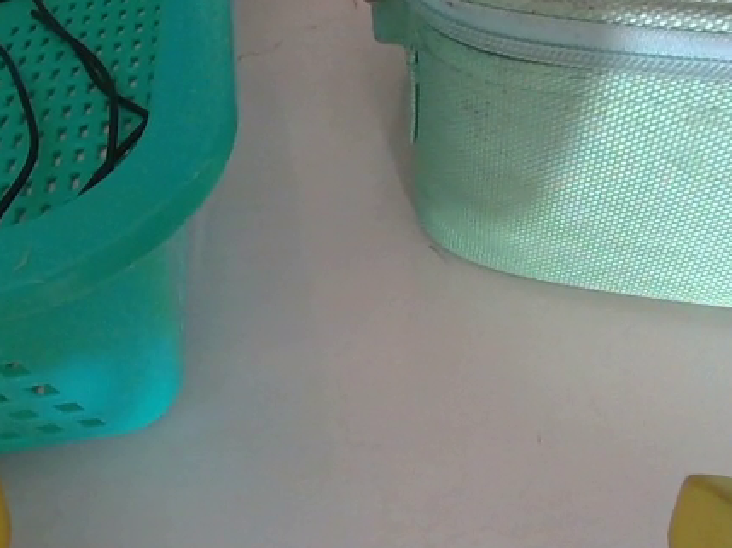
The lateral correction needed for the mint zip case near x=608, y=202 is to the right.
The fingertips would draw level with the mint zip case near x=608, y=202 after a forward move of 0.090 m.
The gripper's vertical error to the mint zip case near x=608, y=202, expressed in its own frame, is 0.012 m up.
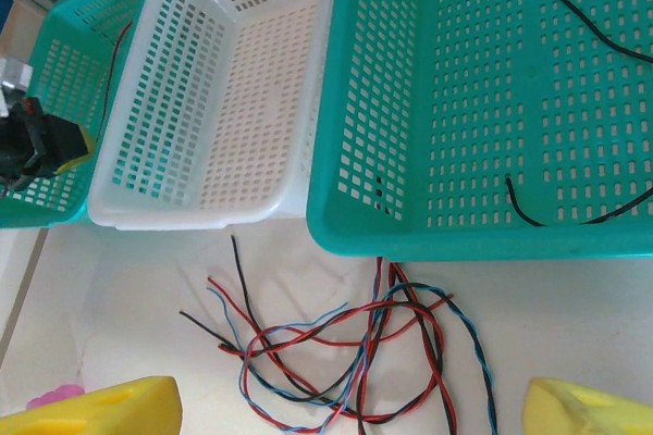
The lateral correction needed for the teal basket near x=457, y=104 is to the right.
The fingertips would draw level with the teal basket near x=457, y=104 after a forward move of 0.317 m.
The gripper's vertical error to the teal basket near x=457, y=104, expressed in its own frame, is 0.015 m up.
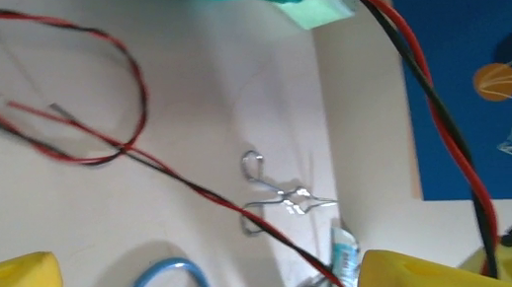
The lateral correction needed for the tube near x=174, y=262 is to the left.
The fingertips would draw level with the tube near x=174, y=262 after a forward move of 0.208 m.
